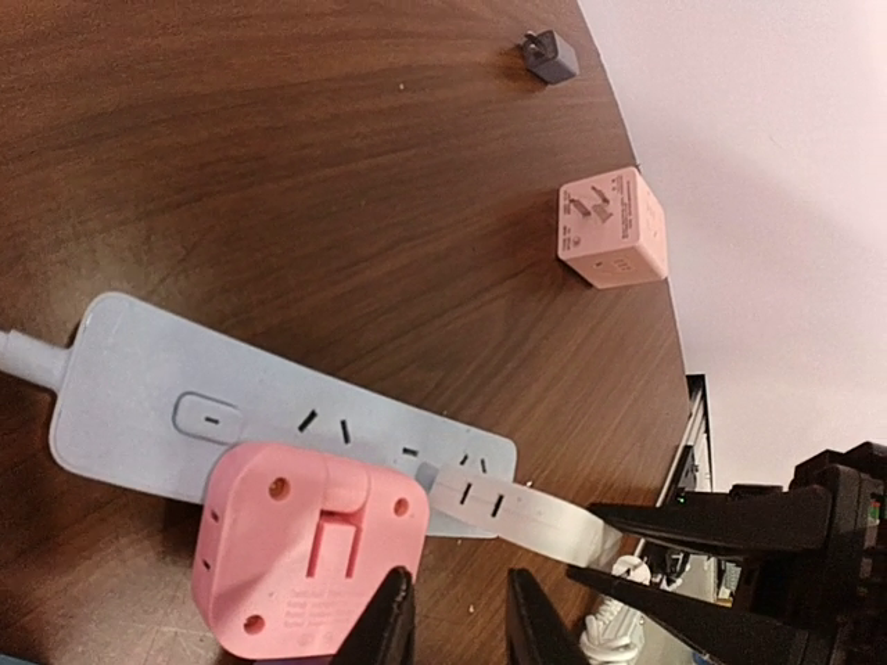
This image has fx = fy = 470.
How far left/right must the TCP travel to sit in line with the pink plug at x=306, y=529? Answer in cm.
left by 3.8 cm
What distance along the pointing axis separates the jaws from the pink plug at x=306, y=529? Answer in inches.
0.6 in
